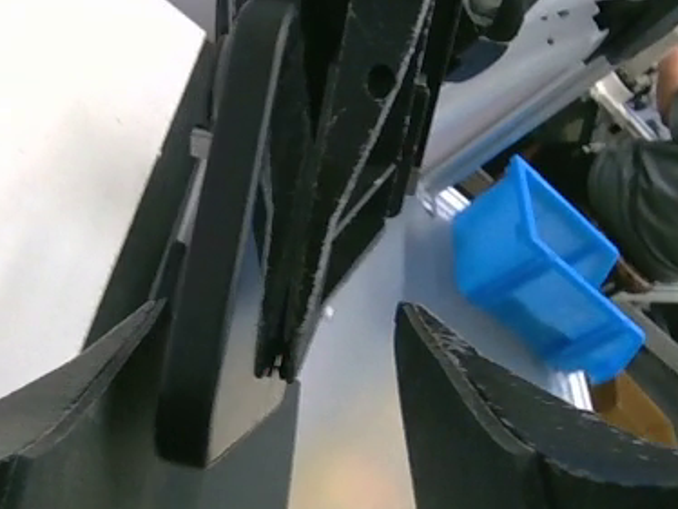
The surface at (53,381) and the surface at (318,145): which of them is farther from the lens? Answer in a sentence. For the surface at (53,381) versus the surface at (318,145), the deeper object is the surface at (318,145).
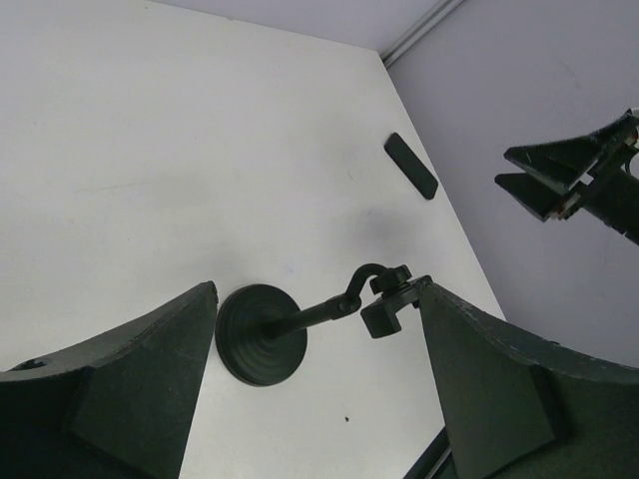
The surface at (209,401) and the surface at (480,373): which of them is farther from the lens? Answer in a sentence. For the surface at (209,401) versus the surface at (480,373), the deeper object is the surface at (209,401).
